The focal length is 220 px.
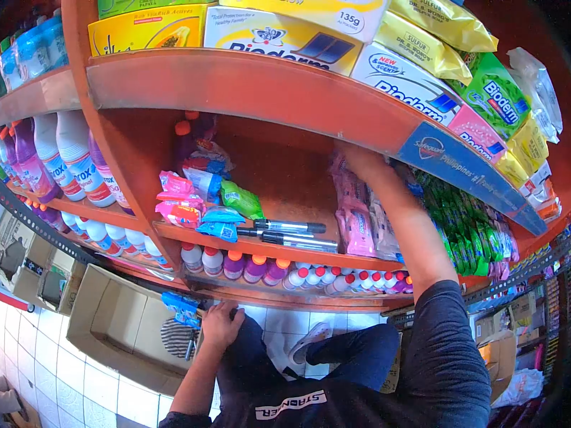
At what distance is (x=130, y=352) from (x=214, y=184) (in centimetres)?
87.6

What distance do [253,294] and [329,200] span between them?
0.596 meters

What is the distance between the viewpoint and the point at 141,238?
1.399 feet

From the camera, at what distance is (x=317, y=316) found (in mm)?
928

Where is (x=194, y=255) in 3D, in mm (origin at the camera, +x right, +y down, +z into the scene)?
(-220, 100, 491)

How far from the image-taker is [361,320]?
96.9 cm

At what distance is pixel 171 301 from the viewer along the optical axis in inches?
21.54

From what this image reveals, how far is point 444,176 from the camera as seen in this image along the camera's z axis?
0.584 ft

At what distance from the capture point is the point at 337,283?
0.585m

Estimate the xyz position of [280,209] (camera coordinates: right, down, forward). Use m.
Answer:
(-0.011, -0.008, 0.441)

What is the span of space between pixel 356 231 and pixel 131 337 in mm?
961

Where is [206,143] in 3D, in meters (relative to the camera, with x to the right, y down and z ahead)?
(-0.137, -0.125, 0.353)

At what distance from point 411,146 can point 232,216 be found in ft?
0.812

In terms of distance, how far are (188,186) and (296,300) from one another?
0.765 meters

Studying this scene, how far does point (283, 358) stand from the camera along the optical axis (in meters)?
0.780

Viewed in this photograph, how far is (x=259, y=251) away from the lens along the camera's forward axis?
47.2 centimetres

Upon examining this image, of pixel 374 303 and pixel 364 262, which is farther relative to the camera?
pixel 374 303

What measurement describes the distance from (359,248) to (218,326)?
1.089 feet

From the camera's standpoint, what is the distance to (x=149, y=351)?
24.98 inches
